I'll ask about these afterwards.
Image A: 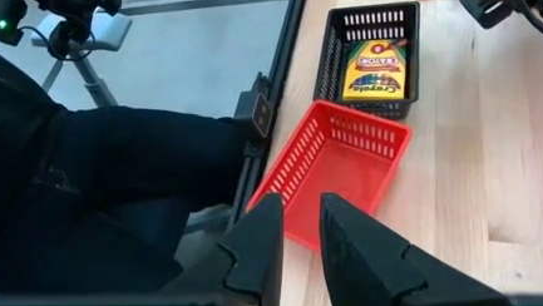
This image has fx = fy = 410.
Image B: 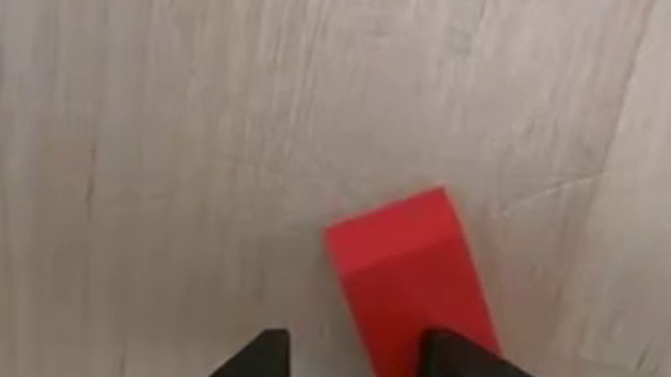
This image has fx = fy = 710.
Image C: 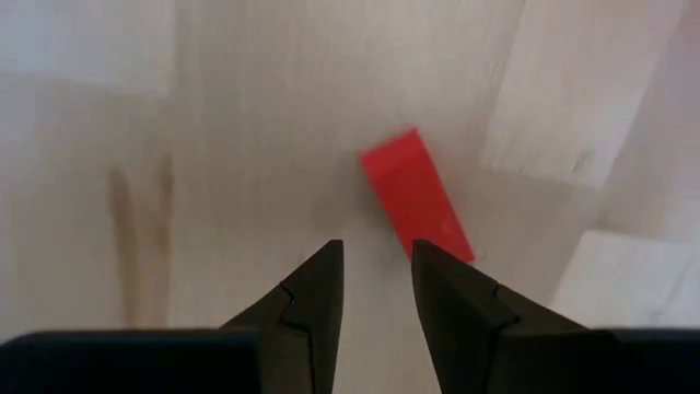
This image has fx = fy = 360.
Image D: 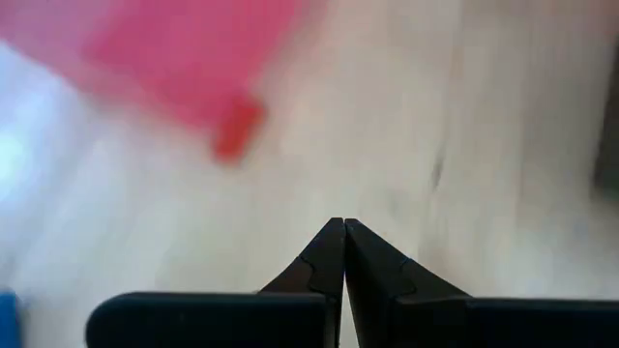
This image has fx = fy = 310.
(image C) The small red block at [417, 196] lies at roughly 10.8 cm from the camera.
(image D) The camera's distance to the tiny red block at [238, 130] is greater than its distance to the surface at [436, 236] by 4.7 cm.
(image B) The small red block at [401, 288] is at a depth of 10.3 cm.
